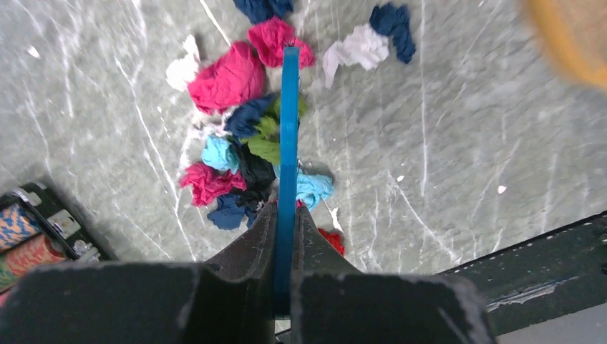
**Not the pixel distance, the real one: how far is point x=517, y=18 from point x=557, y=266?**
about 11 inches

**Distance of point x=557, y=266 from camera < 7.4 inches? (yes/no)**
no

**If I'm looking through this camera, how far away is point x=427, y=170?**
about 13 inches

